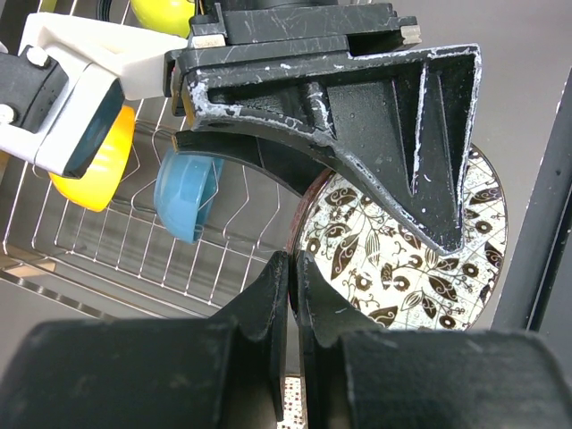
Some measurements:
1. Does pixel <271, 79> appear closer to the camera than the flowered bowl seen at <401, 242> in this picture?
Yep.
